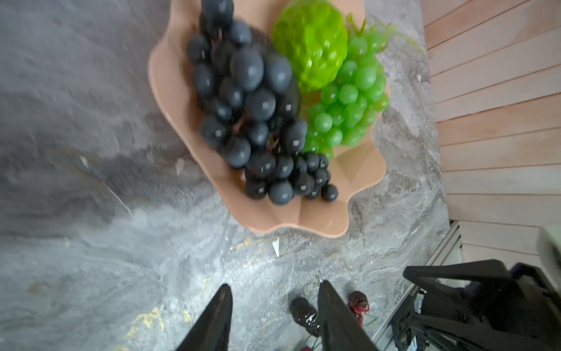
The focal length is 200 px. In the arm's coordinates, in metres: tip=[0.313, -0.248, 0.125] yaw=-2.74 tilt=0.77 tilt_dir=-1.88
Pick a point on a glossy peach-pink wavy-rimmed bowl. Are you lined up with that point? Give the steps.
Glossy peach-pink wavy-rimmed bowl: pixel (357, 165)
Where the gripper would land, going straight down: (209, 248)
Error right in the image ≈ 0.160 m
Error up in the image ≈ 0.081 m
Image right, in the arm's axes = (cos(yaw), sin(yaw)) = (cos(-2.74), sin(-2.74)) = (-0.920, -0.391)
Image up, in the arm's axes = (-sin(yaw), cos(yaw)) = (0.391, -0.920)
Move = error right · image right + error up · image up = 0.160 · (-0.920, -0.391) + 0.081 · (0.391, -0.920) = (-0.116, -0.137) m
Goal = tip + move = (0.313, -0.248) + (-0.116, -0.137) = (0.197, -0.385) m
Distance to move = √((-0.116)² + (-0.137)²) = 0.180 m
Lined up (within 0.02 m)? 0.180 ≥ 0.02, so no
